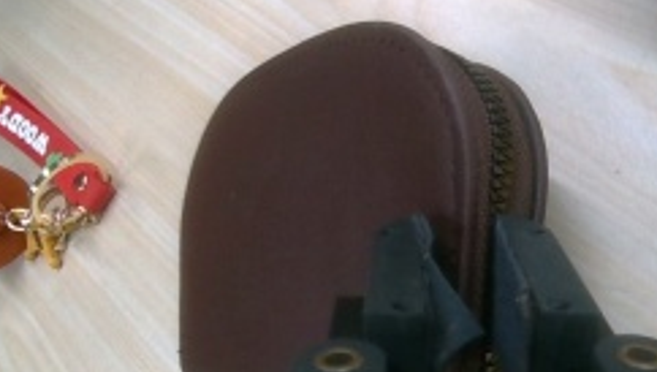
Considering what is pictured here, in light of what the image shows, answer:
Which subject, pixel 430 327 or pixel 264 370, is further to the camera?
pixel 264 370

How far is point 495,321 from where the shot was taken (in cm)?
8.5

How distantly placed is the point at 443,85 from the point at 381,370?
0.153ft

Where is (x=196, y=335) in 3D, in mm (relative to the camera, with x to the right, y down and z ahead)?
(-37, 43, 170)

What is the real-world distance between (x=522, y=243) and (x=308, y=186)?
0.06m

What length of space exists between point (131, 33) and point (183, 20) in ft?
0.09

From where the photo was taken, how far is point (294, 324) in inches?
5.10

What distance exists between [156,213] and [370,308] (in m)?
0.16

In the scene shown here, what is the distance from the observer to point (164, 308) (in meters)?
0.21

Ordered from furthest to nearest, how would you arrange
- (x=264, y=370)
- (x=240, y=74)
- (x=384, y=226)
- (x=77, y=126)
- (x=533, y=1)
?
(x=77, y=126) → (x=240, y=74) → (x=533, y=1) → (x=264, y=370) → (x=384, y=226)

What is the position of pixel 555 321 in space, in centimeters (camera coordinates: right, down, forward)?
(2.7, 1.6, 6.8)

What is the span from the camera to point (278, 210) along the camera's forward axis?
0.14 meters

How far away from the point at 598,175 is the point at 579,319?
8.7cm

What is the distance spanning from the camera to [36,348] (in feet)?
0.78

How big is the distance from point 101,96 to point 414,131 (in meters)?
0.19

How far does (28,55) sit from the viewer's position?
290 millimetres

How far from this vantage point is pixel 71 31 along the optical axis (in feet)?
0.91

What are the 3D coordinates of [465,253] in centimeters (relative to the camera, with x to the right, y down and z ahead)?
(2.2, 1.1, 9.0)

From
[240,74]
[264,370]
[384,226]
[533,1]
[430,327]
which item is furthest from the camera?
[240,74]

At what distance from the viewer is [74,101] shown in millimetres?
263

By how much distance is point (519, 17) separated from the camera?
0.546ft

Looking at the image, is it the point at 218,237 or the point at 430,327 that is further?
the point at 218,237

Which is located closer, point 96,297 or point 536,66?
point 536,66
